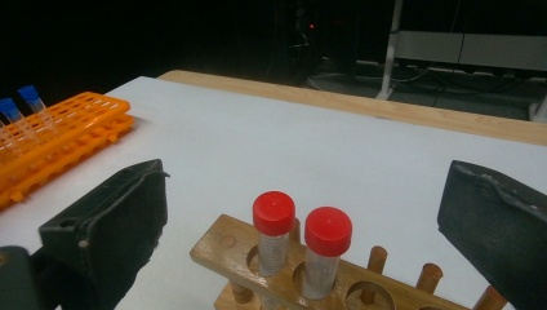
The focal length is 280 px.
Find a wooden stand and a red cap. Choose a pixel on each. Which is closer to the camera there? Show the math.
Wooden stand: at (222, 252), depth ≈ 16.9 cm
Red cap: at (327, 233), depth ≈ 12.0 cm
Depths: 12.0 < 16.9
Closer: red cap
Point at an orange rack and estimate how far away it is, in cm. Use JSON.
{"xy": [92, 119], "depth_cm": 41.3}
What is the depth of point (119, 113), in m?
0.434
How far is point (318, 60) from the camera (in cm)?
216.5
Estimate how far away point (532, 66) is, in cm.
135.0
